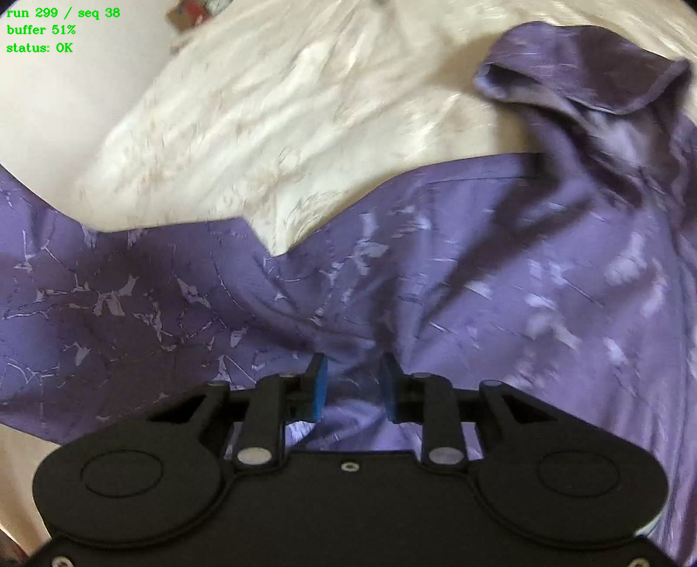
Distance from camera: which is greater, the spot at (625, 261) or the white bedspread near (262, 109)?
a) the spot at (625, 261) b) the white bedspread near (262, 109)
b
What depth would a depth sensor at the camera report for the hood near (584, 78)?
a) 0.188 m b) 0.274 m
a
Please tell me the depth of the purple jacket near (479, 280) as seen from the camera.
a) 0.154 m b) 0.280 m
a
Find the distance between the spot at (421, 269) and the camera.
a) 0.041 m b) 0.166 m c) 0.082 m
b
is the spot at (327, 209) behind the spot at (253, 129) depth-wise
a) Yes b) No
b
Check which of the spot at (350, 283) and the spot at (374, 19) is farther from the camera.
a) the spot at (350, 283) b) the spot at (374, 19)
b
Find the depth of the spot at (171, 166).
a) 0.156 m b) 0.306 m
b
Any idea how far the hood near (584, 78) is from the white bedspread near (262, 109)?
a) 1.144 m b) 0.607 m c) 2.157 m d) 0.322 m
d
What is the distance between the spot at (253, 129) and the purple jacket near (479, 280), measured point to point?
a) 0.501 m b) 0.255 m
b
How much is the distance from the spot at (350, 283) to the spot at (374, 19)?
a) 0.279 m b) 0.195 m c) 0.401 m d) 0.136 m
c
